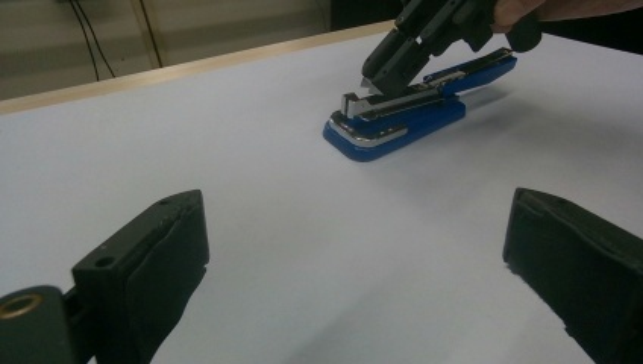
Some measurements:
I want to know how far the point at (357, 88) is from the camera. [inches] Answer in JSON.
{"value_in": 13.7}
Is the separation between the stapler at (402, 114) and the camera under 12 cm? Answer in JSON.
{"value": false}
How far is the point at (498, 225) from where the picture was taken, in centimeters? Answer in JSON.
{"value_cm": 20.3}
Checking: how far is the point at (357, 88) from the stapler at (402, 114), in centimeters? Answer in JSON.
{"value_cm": 9.5}
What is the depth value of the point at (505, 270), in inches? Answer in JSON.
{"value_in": 7.0}
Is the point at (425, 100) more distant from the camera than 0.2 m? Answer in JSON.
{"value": true}
